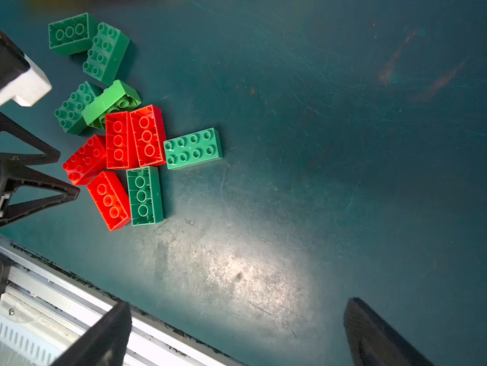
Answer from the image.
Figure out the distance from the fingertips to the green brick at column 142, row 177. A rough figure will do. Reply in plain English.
Around 21 cm, I'd say.
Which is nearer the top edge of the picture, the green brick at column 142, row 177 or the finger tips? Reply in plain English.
The green brick at column 142, row 177 is closer to the top edge than the finger tips.
